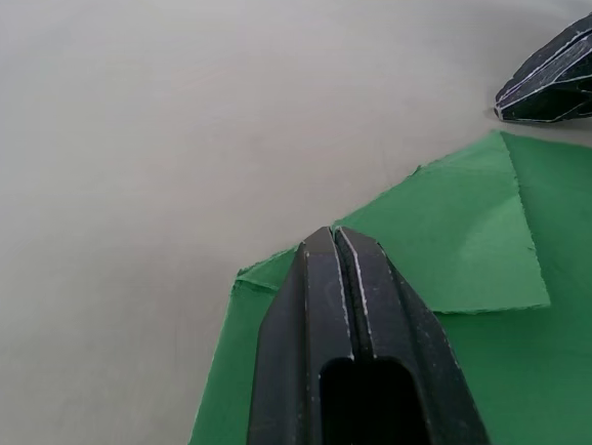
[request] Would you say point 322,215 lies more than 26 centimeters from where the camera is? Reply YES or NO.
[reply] NO
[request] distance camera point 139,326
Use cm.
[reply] I'd say 10.4 centimeters.
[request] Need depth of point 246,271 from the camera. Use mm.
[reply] 105 millimeters, roughly.
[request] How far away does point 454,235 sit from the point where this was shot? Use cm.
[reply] Maybe 10.6 centimeters.
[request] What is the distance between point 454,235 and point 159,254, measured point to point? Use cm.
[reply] Best guess: 8.2 centimeters.
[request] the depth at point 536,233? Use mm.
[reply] Looks like 105 millimeters.
